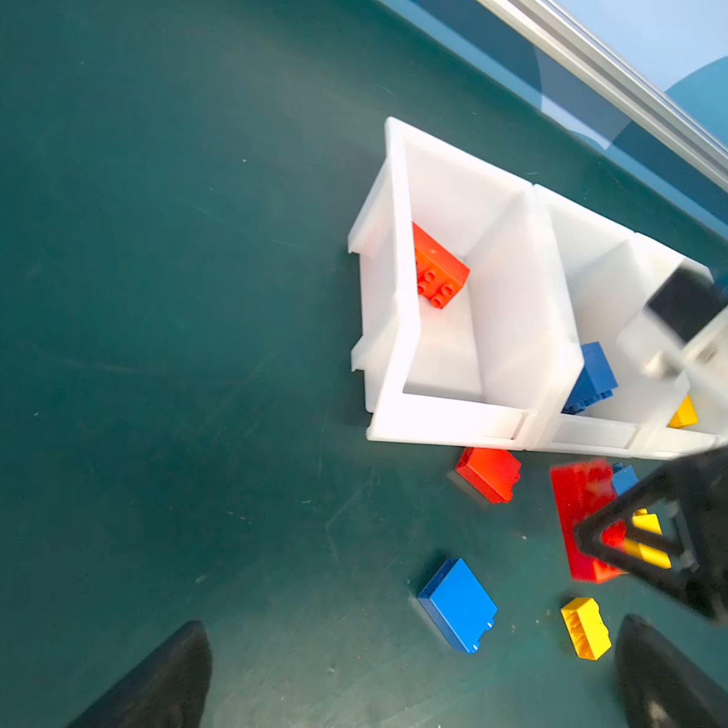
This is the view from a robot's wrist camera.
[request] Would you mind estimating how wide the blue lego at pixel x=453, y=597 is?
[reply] Around 3 cm
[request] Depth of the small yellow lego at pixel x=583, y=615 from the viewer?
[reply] Around 28 cm
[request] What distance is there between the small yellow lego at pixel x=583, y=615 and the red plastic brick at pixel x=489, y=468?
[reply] Around 11 cm
